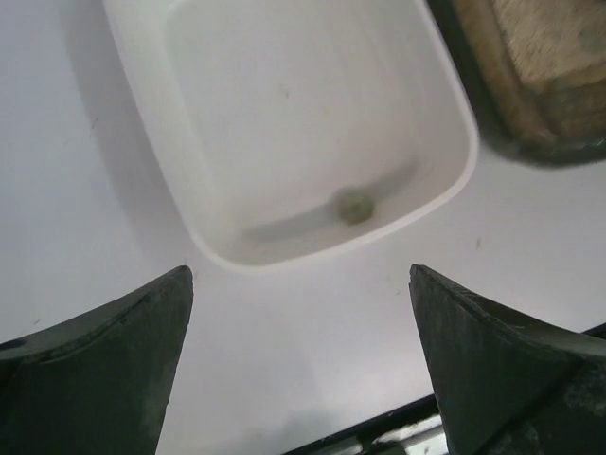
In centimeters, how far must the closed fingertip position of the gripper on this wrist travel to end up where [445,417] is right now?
7.1

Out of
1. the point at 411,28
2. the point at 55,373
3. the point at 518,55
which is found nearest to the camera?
the point at 55,373

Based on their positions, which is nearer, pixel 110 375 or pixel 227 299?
pixel 110 375

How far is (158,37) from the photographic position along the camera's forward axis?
0.41 meters

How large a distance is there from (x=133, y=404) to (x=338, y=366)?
12.43 inches

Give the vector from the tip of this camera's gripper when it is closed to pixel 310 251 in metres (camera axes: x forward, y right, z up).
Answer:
(0.181, 0.006, -0.002)

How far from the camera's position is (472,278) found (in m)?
0.39

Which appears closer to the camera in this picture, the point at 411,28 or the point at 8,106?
the point at 411,28

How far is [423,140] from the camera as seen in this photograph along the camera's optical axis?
1.293 feet

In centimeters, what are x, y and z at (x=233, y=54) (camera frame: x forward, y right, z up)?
(41.2, -8.1, 19.5)

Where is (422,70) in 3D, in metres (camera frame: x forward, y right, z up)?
(0.364, 0.116, 0.156)

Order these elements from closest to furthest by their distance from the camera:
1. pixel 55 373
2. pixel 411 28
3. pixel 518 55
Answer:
1. pixel 55 373
2. pixel 411 28
3. pixel 518 55

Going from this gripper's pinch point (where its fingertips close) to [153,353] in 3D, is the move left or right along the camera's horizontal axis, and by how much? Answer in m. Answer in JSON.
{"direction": "left", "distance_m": 0.044}

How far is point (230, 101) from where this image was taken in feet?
1.33

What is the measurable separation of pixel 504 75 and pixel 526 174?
0.415 ft

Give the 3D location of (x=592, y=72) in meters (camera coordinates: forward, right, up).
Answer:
(0.384, 0.302, 0.164)

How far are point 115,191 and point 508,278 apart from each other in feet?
1.43

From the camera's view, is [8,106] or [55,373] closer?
[55,373]

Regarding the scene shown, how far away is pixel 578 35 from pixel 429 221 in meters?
0.25

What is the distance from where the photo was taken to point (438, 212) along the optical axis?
39.9 centimetres

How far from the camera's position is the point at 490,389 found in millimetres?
86

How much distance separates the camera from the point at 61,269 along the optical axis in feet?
1.29

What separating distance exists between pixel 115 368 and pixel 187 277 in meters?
0.06

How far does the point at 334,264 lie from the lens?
1.294 ft

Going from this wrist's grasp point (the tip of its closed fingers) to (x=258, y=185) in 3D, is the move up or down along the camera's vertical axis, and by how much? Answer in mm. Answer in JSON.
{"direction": "up", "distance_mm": 65}

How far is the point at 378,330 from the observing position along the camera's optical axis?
39.0 cm

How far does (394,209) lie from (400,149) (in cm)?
7.3
